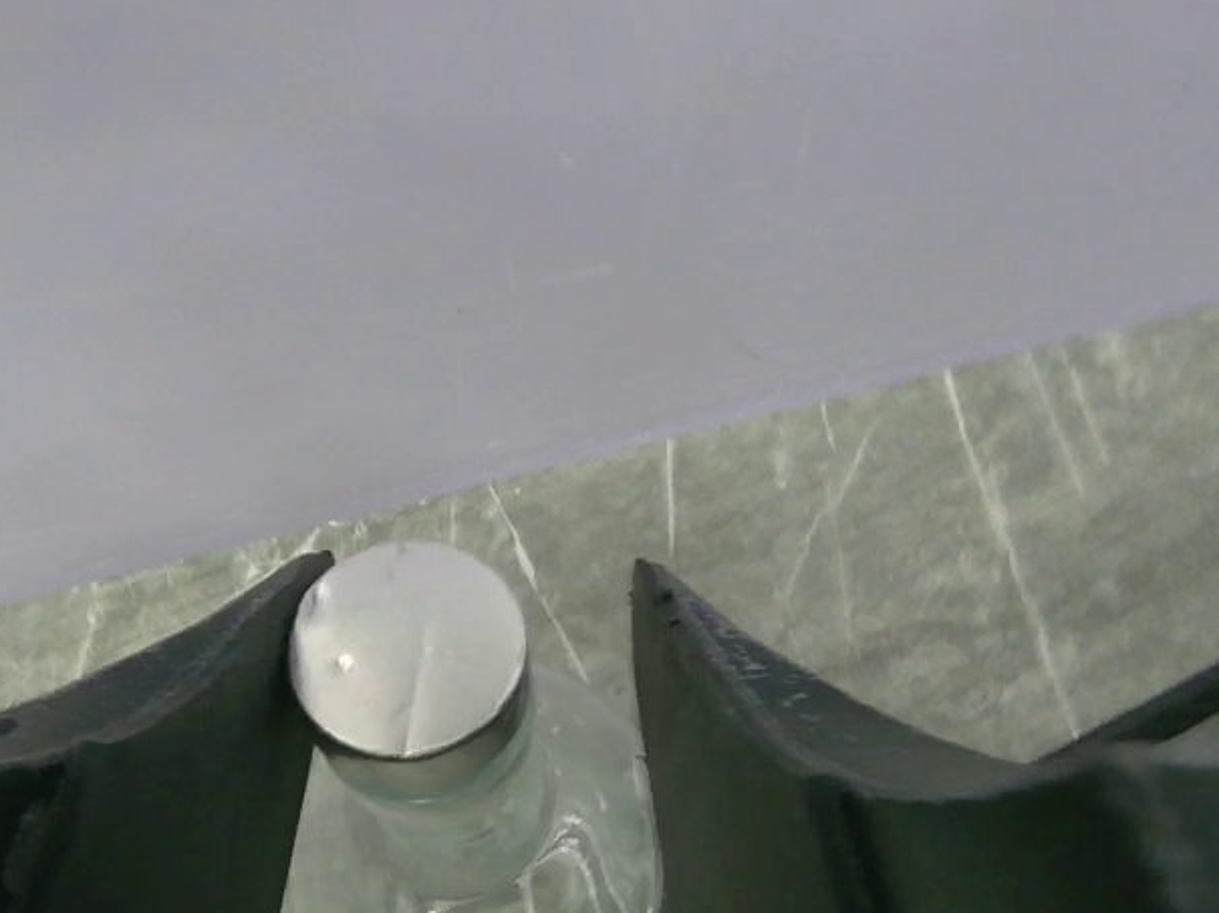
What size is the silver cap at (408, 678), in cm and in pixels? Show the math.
Actual size ≈ 3.5 cm
Endpoints: (405, 542), (411, 796)
Apparent size = √((411 - 405)² + (796 - 542)²) = 254 px
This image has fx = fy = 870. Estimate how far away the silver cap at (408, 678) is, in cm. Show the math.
Distance = focal length · actual size / apparent size = 870 · 3.5 / 254 = 12.0 cm
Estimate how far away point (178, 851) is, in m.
0.080
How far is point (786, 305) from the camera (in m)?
0.392
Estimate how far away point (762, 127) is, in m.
0.319
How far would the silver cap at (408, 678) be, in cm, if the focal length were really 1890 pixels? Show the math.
Distance = focal length · actual size / apparent size = 1890 · 3.5 / 254 = 26.0 cm
